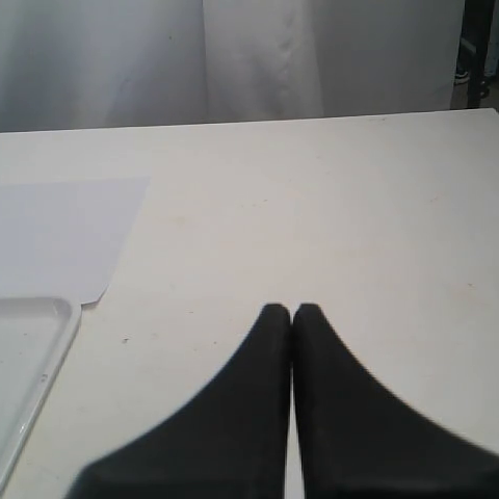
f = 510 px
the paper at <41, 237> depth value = 477 millimetres
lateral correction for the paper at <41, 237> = left
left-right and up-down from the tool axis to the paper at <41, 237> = 222 millimetres to the left, 101 millimetres down
